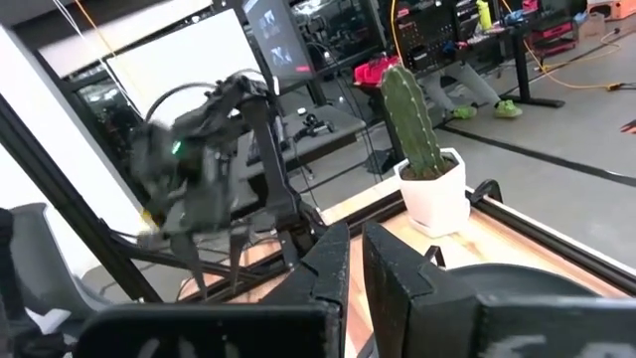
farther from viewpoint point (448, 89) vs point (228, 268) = point (448, 89)
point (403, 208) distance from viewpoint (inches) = 31.8
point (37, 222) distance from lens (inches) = 50.0
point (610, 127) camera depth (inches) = 91.0
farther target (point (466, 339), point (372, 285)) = point (372, 285)
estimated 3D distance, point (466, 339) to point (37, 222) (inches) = 66.9
